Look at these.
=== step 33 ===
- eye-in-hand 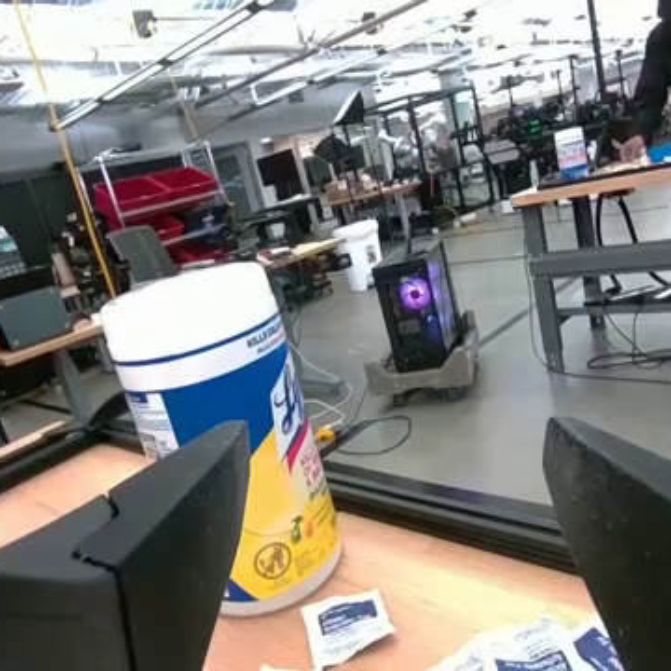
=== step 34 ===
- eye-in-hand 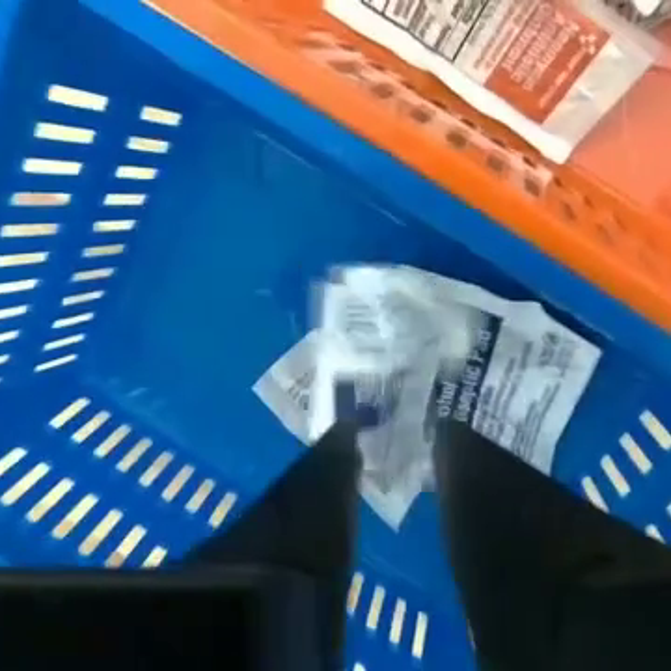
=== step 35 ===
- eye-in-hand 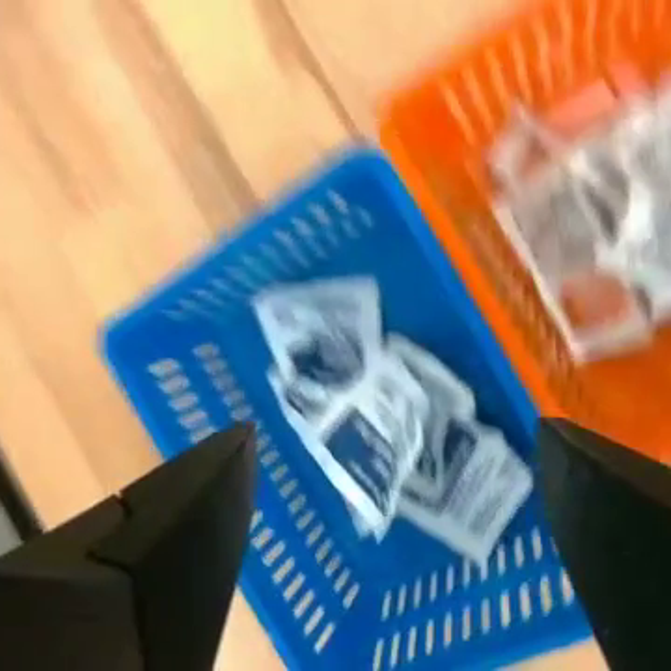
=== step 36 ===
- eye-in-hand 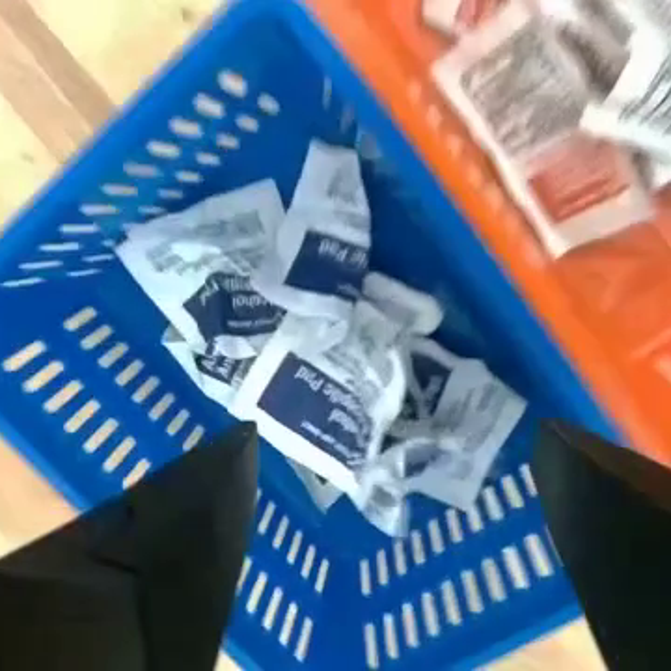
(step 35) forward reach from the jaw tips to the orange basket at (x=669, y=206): 8.1 cm.
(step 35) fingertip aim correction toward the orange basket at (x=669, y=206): Right 8.6 cm / up 3.1 cm.
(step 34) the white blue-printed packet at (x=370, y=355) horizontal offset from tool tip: Left 0.2 cm.
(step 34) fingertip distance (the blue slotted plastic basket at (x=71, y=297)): 8.8 cm.
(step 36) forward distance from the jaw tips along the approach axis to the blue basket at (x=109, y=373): 6.3 cm.
